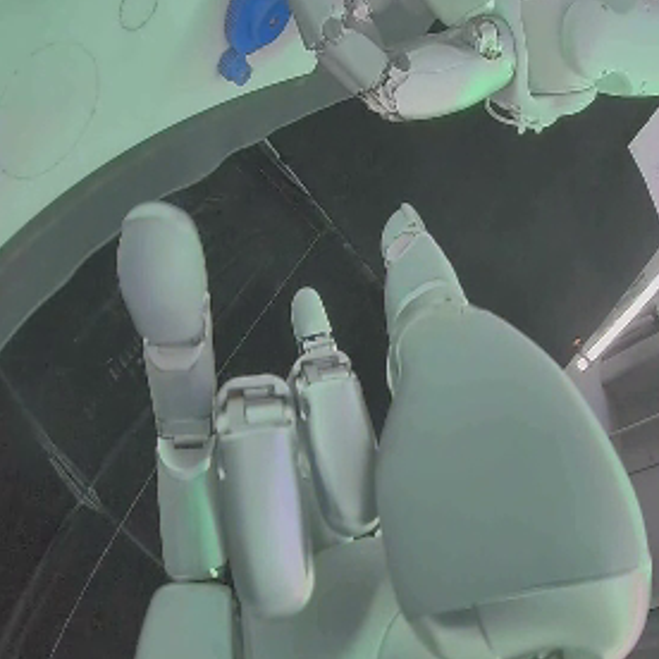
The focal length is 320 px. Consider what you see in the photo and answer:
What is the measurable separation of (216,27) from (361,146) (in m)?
0.86

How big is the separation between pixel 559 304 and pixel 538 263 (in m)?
0.17

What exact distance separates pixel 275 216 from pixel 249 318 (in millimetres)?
300

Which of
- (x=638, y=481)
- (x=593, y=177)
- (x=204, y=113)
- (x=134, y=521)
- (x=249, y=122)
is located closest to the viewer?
(x=204, y=113)

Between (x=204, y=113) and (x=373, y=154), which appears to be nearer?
(x=204, y=113)

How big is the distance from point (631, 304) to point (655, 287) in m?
0.23

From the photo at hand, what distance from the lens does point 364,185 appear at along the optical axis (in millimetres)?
1026

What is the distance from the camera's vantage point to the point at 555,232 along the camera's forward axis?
914mm

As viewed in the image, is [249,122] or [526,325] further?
[526,325]

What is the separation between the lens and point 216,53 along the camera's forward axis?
21.5 centimetres

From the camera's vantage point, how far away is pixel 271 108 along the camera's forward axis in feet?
1.22

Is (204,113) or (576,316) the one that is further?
(576,316)

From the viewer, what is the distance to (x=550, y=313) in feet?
3.31

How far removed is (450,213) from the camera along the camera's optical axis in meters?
0.99

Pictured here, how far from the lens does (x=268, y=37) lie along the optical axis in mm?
217

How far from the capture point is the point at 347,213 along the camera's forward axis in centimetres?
106.9

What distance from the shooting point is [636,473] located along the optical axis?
1722 mm

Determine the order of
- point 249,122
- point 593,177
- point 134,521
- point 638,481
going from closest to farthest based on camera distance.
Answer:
1. point 249,122
2. point 134,521
3. point 593,177
4. point 638,481

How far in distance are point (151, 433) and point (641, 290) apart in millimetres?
2827

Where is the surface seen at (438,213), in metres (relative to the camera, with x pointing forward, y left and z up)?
(1.000, -0.349, 0.312)

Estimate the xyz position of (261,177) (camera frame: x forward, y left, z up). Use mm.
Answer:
(1027, 234, 393)

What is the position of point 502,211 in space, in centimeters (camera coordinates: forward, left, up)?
(94.3, -56.3, 32.6)

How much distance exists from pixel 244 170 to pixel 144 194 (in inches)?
31.26
